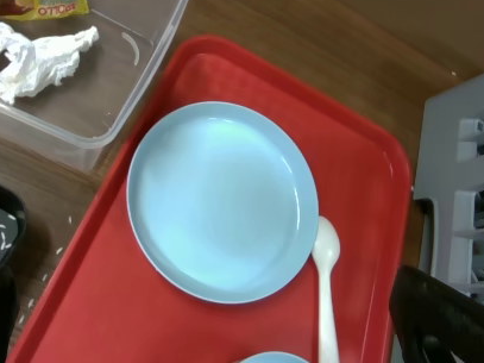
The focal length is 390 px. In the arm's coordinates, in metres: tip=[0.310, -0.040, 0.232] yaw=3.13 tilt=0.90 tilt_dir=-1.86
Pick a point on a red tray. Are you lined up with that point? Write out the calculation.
Red tray: at (115, 315)
Spot straight below the gripper: (106, 302)
Offset right in the picture ≈ 0.008 m
Offset up in the picture ≈ -0.010 m
Picture right, in the arm's axes = (cos(yaw), sin(yaw)) = (cos(3.13), sin(3.13)) = (-1.000, 0.012)
Picture up, in the arm's axes = (-sin(yaw), cos(yaw)) = (-0.012, -1.000)
Move = offset right · picture right + offset up · picture up = 0.008 · (-1.000, 0.012) + (-0.010) · (-0.012, -1.000) = (-0.008, 0.010) m
Target = tip + move = (0.310, -0.040) + (-0.008, 0.010) = (0.302, -0.030) m
Length of the move = √((-0.008)² + 0.010²) = 0.013 m
Lined up (within 0.02 m)? 0.013 < 0.02, so yes
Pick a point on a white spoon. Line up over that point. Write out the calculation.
White spoon: at (327, 249)
Spot straight below the gripper: (106, 302)
Offset right in the picture ≈ 0.204 m
Offset up in the picture ≈ 0.051 m
Picture right, in the arm's axes = (cos(yaw), sin(yaw)) = (cos(3.13), sin(3.13)) = (-1.000, 0.012)
Picture up, in the arm's axes = (-sin(yaw), cos(yaw)) = (-0.012, -1.000)
Move = offset right · picture right + offset up · picture up = 0.204 · (-1.000, 0.012) + 0.051 · (-0.012, -1.000) = (-0.205, -0.049) m
Target = tip + move = (0.310, -0.040) + (-0.205, -0.049) = (0.105, -0.089) m
Length of the move = √((-0.205)² + (-0.049)²) = 0.211 m
Already lined up (within 0.02 m)? 0.211 ≥ 0.02, so no
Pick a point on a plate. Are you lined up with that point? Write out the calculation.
Plate: at (224, 196)
Spot straight below the gripper: (106, 302)
Offset right in the picture ≈ 0.100 m
Offset up in the picture ≈ 0.096 m
Picture right, in the arm's axes = (cos(yaw), sin(yaw)) = (cos(3.13), sin(3.13)) = (-1.000, 0.012)
Picture up, in the arm's axes = (-sin(yaw), cos(yaw)) = (-0.012, -1.000)
Move = offset right · picture right + offset up · picture up = 0.100 · (-1.000, 0.012) + 0.096 · (-0.012, -1.000) = (-0.101, -0.095) m
Target = tip + move = (0.310, -0.040) + (-0.101, -0.095) = (0.209, -0.135) m
Length of the move = √((-0.101)² + (-0.095)²) = 0.139 m
Lined up (within 0.02 m)? 0.139 ≥ 0.02, so no
